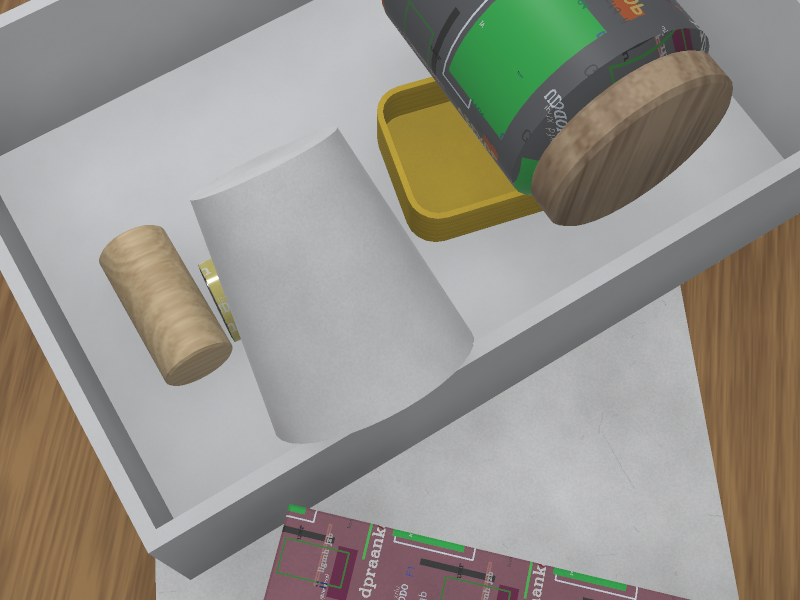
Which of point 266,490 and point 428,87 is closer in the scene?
point 266,490

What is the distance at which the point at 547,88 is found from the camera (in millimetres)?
354

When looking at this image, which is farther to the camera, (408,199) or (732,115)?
(732,115)

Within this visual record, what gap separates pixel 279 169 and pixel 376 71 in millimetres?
168

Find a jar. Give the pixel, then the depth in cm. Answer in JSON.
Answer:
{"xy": [573, 91], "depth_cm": 35.0}

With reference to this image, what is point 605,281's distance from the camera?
1.170 feet

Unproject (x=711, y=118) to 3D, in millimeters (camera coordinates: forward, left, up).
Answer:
(385, -112, 65)

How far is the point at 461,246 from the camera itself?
0.44 metres

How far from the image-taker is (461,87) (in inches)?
15.09

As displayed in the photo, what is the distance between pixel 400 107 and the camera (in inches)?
17.73

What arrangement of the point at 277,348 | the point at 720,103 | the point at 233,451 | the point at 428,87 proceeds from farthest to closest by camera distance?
the point at 428,87 → the point at 233,451 → the point at 720,103 → the point at 277,348

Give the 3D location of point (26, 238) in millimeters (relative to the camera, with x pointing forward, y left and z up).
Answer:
(438, 152, 25)

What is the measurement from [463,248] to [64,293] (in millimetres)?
161

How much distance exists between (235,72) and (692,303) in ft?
0.71

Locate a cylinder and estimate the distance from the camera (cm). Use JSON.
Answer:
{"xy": [165, 305], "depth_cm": 39.8}

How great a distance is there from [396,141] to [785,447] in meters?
0.20

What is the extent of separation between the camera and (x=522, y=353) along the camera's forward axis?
37.9 centimetres

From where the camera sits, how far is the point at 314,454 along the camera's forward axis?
13.19 inches

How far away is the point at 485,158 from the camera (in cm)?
45.0
